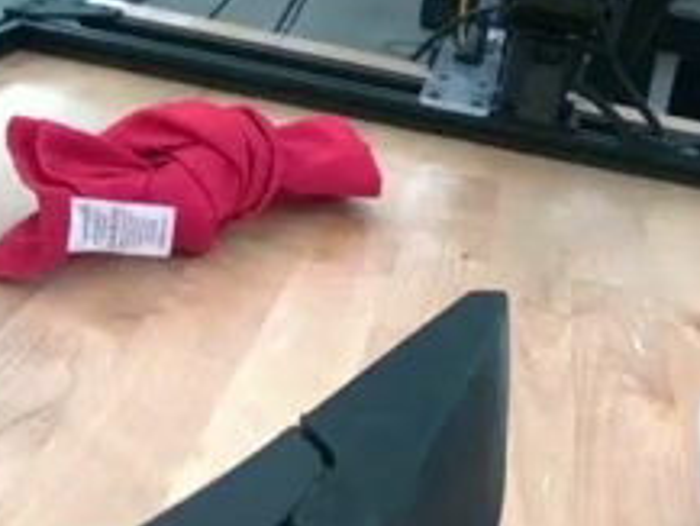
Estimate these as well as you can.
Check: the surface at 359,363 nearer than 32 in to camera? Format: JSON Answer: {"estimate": true}
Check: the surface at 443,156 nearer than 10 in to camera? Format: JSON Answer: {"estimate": false}
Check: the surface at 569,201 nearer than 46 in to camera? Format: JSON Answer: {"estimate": true}
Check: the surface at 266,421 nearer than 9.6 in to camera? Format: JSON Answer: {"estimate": false}
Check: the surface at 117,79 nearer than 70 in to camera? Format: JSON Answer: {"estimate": true}
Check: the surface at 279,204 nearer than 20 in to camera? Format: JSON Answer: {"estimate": false}
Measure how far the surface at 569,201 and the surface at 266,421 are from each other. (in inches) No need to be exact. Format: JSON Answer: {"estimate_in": 13}
